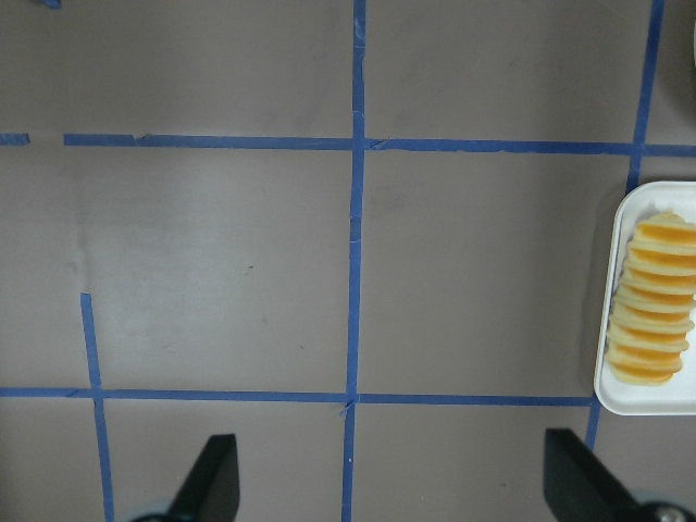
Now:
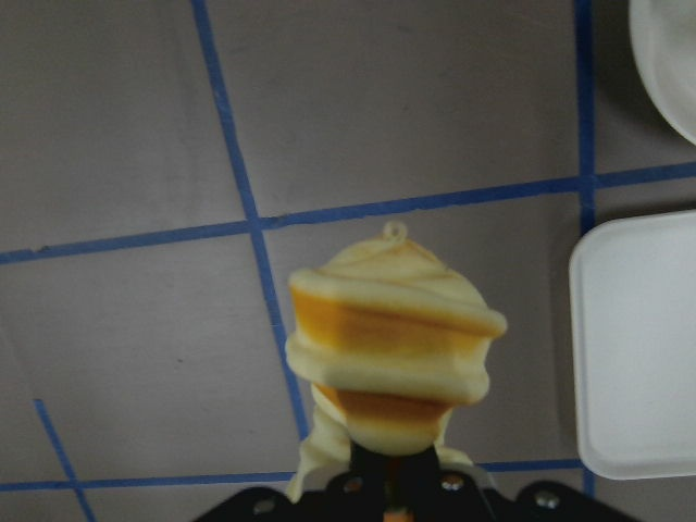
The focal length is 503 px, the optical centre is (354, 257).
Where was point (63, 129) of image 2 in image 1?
[203, 26]
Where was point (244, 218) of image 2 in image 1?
[351, 136]
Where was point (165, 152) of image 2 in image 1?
[295, 64]
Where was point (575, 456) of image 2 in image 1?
[590, 392]
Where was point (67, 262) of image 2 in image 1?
[167, 153]
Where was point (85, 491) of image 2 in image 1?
[105, 401]
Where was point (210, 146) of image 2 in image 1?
[337, 65]
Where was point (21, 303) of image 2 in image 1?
[103, 188]
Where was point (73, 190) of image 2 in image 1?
[195, 84]
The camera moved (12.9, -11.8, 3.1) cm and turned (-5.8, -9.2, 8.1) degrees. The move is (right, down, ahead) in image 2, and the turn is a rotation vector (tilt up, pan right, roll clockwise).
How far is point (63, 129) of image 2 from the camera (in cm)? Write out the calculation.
In image 1: (203, 26)
Lens distortion: small
With the camera's turn undone = (203, 26) rotated by (5.8, 9.2, -8.1) degrees = (248, -9)
Shift in x = 248 - 63 = 185 px
Pixels from centre = 248 - 354 = -106 px
Depth = (focal length * move right - pixels from centre * move ahead) / shift = (503 * 12.9 - (-106) * 3.1) / 185 = (6488.7 - (-328.6)) / 185 = 6817.3 / 185 = 36.9 cm
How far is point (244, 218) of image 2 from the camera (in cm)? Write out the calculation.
In image 1: (351, 136)
Lens distortion: small
With the camera's turn undone = (351, 136) rotated by (5.8, 9.2, -8.1) degrees = (412, 75)
Shift in x = 412 - 244 = 168 px
Pixels from centre = 412 - 354 = 58 px
Depth = (focal length * move right - pixels from centre * move ahead) / shift = (503 * 12.9 - 58 * 3.1) / 168 = (6488.7 - 179.8) / 168 = 6308.9 / 168 = 37.6 cm
